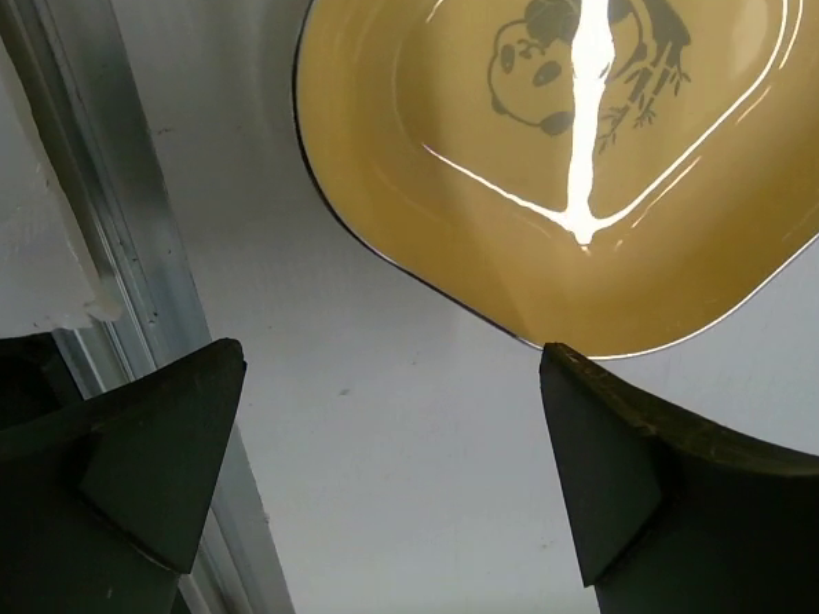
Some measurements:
Question: how far sideways is the yellow plate @ (606, 226) from the tool tip
[millimetres] Just the number. Positive means left.
Answer: -71

Question: Measured only along the gripper's pointing direction, how far away from the fingertips is the yellow plate @ (606, 226)? [millimetres] Just the number.
Answer: 49

